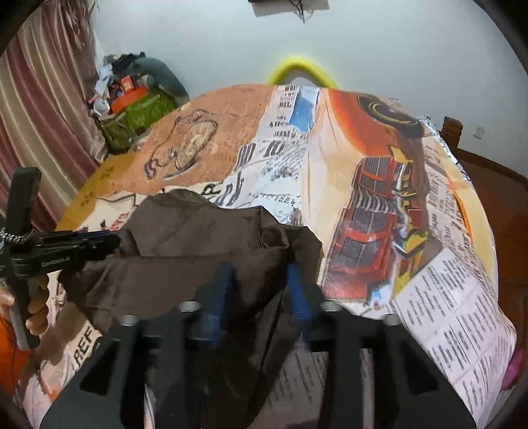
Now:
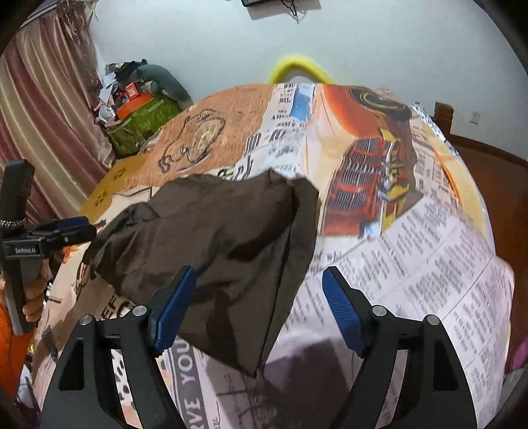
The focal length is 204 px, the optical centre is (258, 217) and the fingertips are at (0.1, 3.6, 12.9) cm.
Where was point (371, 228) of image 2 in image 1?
[380, 292]
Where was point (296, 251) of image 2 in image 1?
[286, 317]
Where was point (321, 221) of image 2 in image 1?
[321, 277]
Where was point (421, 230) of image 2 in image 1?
[435, 294]
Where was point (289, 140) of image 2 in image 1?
[288, 157]
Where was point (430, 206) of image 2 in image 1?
[449, 262]
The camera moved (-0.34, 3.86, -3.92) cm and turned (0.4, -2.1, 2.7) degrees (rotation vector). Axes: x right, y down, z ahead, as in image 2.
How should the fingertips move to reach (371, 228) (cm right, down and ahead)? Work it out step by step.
Same point in image 1: (380, 292)
Lens distortion: too large to triangulate
Estimated depth ≈ 15.0 cm
Right of the camera ≈ 9.4 cm
Down from the camera ≈ 0.9 cm
Offset = (right, down, depth) − fingertips = (9.4, 0.9, 15.0) − (0.1, 3.6, 12.9) = (9.3, -2.7, 2.1) cm
Would the fingertips close on that exact spot? no
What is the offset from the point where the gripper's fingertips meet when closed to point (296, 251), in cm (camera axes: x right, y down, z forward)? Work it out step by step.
Same point in image 1: (286, 317)
Lens distortion: too large to triangulate
Estimated depth ≈ 15.6 cm
Right of the camera = (x − centre x) × depth / focal length = (296 − 258) × 15.6 / 204 = 2.9 cm
Down from the camera = (y − centre y) × depth / focal length = (251 − 217) × 15.6 / 204 = 2.6 cm
Offset = (right, down, depth) − fingertips = (2.9, 2.6, 15.6) − (0.1, 3.6, 12.9) = (2.8, -1.0, 2.7) cm
Would the fingertips close on that exact spot? no
